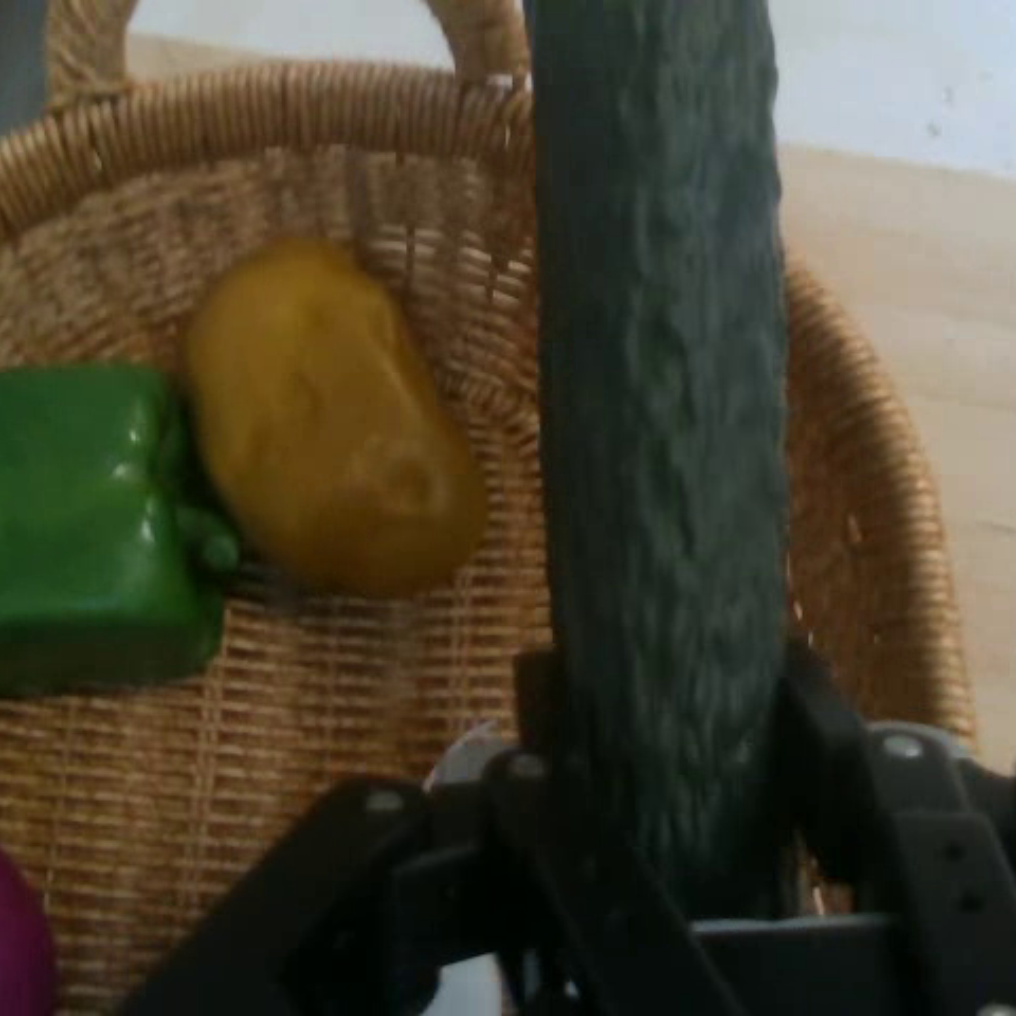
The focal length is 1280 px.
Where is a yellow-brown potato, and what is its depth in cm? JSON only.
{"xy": [329, 424], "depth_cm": 27.6}
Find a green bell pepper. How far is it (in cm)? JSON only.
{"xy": [24, 532], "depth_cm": 26.6}
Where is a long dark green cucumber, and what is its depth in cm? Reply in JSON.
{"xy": [663, 403], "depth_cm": 14.5}
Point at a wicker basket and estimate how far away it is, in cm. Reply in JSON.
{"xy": [329, 125], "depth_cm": 29.3}
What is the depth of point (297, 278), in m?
0.29
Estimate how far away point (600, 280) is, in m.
0.15
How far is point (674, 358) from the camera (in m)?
0.14
